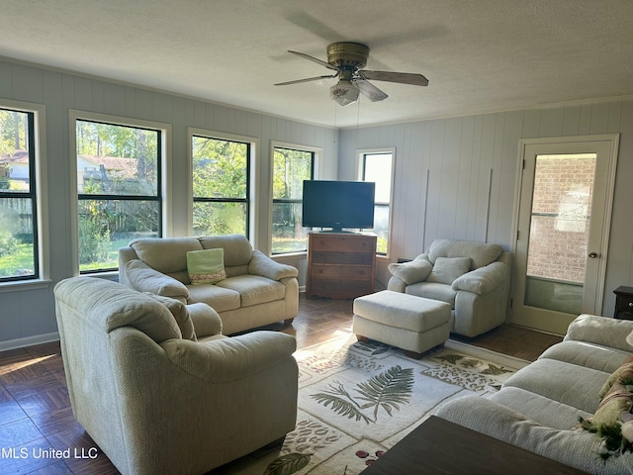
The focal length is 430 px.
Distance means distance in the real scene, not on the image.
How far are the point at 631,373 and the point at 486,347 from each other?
2413 mm

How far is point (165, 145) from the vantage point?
459 cm

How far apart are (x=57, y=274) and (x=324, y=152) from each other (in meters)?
3.94

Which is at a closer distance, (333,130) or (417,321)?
(417,321)

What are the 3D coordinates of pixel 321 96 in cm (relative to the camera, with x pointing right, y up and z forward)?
(6, 149, 449)

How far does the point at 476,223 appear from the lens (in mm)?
5199

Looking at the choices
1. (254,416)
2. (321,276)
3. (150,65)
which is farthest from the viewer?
(321,276)

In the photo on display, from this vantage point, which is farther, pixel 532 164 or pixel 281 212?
pixel 281 212

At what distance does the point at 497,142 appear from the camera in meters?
4.98

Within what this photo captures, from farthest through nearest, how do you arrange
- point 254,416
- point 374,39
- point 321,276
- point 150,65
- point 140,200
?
point 321,276 → point 140,200 → point 150,65 → point 374,39 → point 254,416

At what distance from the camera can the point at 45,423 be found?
2.56 metres

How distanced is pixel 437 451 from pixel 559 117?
4.35 m

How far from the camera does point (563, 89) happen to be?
3.92m

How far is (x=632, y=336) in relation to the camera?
1.59 metres

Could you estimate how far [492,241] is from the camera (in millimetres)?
5066

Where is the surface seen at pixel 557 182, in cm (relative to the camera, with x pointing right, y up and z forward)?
(259, 59, 457)

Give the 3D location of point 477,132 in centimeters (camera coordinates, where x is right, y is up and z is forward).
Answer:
(194, 127, 514)

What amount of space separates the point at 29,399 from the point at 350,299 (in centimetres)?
382

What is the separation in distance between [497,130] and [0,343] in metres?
5.45

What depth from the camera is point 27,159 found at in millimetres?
3729

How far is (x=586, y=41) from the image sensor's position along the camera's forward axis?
269 centimetres

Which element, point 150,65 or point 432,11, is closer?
point 432,11

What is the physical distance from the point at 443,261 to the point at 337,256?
4.81ft
